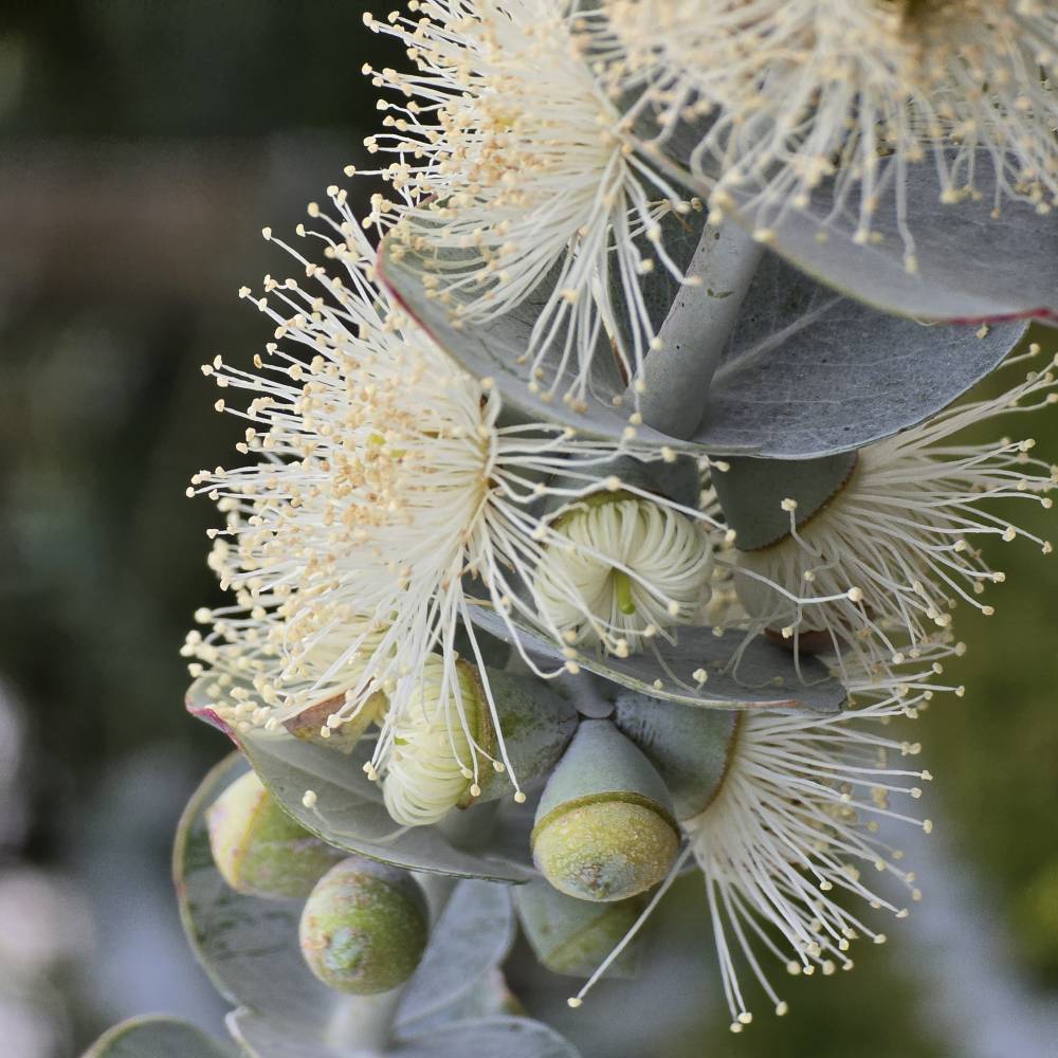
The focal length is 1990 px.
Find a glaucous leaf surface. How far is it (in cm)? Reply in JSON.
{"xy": [760, 374], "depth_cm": 11.9}
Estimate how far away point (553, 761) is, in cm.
12.0
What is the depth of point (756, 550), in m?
0.12
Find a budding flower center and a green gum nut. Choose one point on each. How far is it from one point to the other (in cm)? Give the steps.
Budding flower center: at (622, 571), depth ≈ 11.2 cm
Green gum nut: at (604, 820), depth ≈ 11.4 cm
Offset across the image ≈ 1.4 cm
Depth offset = 11.4 - 11.2 = 0.2 cm
Total distance = √(offset across the image² + depth offset²) = √(1.4² + 0.2²) = 1.4 cm
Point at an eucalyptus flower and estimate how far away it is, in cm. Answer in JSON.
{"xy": [388, 523], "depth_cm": 11.4}
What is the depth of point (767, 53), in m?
0.09
